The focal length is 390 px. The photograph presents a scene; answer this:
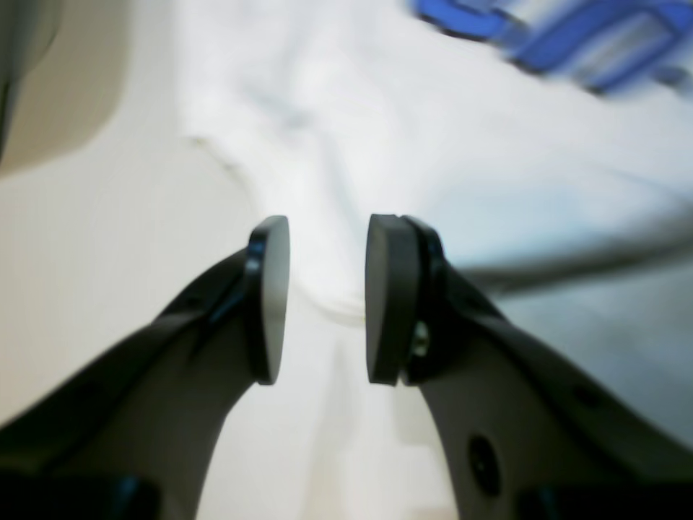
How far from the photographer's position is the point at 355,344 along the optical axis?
0.18m

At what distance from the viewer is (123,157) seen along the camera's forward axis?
28.0 centimetres

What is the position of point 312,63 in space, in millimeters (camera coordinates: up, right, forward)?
(120, -21, 241)

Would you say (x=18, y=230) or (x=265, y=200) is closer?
(x=265, y=200)

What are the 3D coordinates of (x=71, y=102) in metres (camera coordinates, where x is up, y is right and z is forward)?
(0.134, -0.233, 0.330)

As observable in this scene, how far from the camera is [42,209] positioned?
303mm

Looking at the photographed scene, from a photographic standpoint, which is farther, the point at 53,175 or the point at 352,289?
the point at 53,175

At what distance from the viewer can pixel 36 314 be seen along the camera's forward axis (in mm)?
273

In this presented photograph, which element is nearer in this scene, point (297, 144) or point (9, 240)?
point (297, 144)

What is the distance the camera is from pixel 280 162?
0.23m

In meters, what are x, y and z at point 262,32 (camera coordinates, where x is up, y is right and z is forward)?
(0.153, -0.057, 0.265)

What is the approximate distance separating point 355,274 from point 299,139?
91mm

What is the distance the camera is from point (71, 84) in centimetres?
33.8

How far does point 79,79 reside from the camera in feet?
1.10

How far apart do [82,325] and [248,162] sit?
15.1 centimetres

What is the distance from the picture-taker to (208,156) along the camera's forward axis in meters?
0.25

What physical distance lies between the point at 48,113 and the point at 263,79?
0.744 feet

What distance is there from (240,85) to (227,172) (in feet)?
0.21

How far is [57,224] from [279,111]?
0.634ft

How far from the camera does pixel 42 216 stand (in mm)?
300

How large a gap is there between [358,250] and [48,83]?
0.36m
